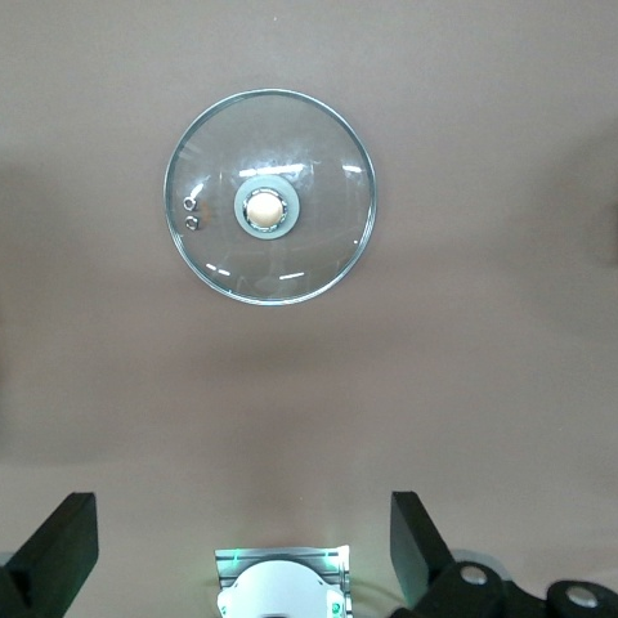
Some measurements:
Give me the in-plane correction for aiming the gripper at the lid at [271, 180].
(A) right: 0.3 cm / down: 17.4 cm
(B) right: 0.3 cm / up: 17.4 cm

B

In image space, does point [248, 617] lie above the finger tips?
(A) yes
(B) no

B

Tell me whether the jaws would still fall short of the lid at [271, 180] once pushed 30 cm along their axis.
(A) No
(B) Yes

B

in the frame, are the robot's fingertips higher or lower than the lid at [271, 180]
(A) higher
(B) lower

B

